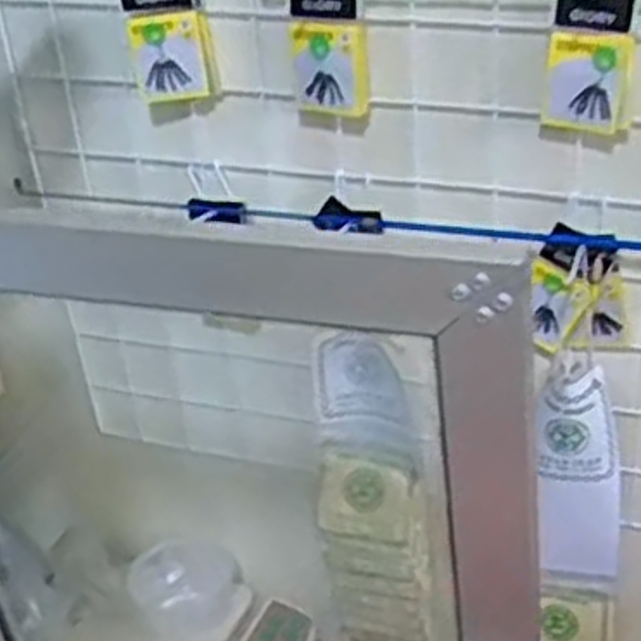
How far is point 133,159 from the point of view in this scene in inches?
35.56

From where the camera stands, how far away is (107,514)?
3.692 feet

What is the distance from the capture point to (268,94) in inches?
32.64

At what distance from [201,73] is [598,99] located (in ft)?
0.92

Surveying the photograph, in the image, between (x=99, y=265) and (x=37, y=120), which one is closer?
(x=99, y=265)

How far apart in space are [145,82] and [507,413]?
1.769ft

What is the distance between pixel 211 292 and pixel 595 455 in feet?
1.75

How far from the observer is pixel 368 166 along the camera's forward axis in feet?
2.69

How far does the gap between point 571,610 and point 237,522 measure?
1.076 feet

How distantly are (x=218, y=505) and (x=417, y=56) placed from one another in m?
0.49

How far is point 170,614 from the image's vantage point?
1.02 meters

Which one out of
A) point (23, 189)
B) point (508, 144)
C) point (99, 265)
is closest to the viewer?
point (99, 265)

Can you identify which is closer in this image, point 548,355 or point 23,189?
point 548,355

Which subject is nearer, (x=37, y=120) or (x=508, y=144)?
(x=508, y=144)

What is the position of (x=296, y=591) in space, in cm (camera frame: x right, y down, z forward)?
(-2.4, 26.4, 108.2)

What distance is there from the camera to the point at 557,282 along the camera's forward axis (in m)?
0.79

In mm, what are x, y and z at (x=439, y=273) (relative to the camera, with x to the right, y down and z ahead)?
(37, -14, 347)

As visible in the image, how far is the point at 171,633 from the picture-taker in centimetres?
101.5

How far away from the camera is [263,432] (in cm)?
99.1

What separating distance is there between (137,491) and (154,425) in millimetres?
96

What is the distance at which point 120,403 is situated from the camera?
1.04 m

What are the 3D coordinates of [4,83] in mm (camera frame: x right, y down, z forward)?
(-245, -183, 912)

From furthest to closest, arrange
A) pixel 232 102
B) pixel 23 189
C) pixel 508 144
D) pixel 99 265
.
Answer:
pixel 23 189 > pixel 232 102 > pixel 508 144 > pixel 99 265
